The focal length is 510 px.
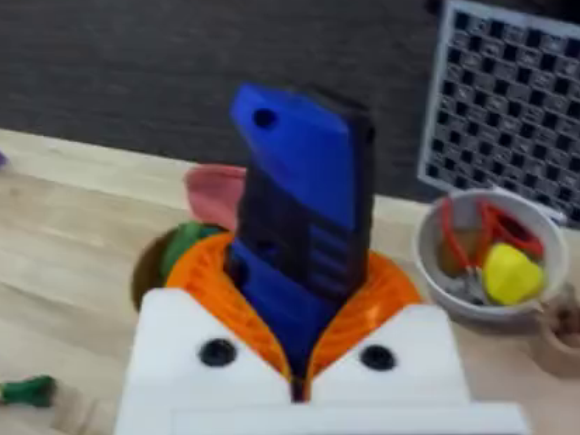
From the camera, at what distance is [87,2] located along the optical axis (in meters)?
3.182

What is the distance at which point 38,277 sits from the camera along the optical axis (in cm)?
72.4

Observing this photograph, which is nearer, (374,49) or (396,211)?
(396,211)

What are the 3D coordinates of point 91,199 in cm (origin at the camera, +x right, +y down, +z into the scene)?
(-30.8, -2.7, 79.9)

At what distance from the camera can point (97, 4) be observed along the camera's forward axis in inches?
123.74

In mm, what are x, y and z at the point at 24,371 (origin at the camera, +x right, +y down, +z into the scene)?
(-328, 190, 635)

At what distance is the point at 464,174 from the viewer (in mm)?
1683

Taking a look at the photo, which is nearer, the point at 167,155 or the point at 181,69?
the point at 167,155

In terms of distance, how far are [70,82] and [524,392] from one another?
8.805 feet

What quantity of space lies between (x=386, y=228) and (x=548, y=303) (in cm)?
22.1

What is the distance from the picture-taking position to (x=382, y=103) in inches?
87.71

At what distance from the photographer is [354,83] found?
2.336 metres

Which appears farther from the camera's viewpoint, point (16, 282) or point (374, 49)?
point (374, 49)

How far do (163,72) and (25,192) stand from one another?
1907 millimetres

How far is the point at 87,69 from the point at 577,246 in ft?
8.725

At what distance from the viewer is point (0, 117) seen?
2549mm

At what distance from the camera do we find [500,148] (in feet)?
5.196
